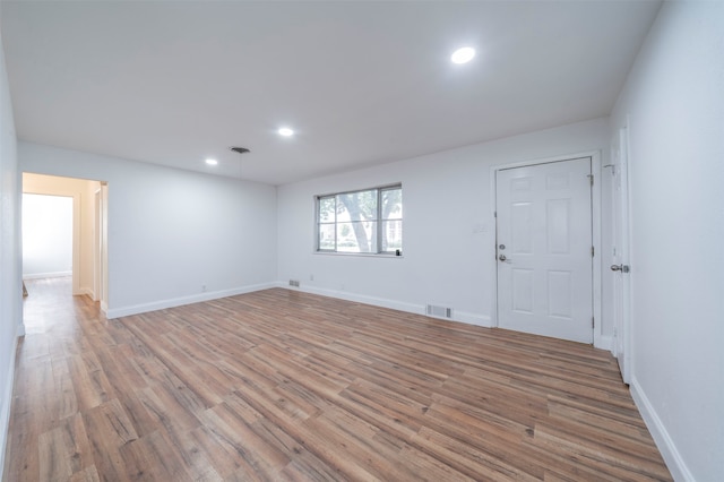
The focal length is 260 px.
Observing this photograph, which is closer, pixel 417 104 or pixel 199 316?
pixel 417 104

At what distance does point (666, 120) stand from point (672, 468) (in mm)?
1824

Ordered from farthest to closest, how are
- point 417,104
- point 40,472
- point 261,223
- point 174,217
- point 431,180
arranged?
point 261,223
point 174,217
point 431,180
point 417,104
point 40,472

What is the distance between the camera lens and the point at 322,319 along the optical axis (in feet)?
12.9

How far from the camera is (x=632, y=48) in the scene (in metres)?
1.79

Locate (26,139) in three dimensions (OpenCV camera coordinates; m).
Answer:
(-4.27, -1.29, 3.38)

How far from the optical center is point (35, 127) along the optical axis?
9.73 ft

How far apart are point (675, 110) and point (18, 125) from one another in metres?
5.60

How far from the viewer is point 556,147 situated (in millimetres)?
3104

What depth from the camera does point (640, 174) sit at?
72.1 inches

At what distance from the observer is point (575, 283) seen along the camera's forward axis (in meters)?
2.99

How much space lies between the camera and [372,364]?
101 inches

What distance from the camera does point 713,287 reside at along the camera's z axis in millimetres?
1040

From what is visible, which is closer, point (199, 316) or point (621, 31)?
point (621, 31)

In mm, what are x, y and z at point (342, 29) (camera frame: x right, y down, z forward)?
(-120, -1279, 1605)

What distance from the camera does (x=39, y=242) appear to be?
826 cm

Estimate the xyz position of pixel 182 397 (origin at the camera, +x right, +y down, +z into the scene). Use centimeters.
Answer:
(-139, 121, 205)

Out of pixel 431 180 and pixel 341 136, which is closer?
pixel 341 136

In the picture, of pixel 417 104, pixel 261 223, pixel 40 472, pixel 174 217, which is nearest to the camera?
pixel 40 472

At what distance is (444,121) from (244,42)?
2.03m

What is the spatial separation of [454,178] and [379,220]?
4.94ft

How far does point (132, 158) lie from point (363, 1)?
460cm

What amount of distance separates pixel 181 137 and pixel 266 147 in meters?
1.00
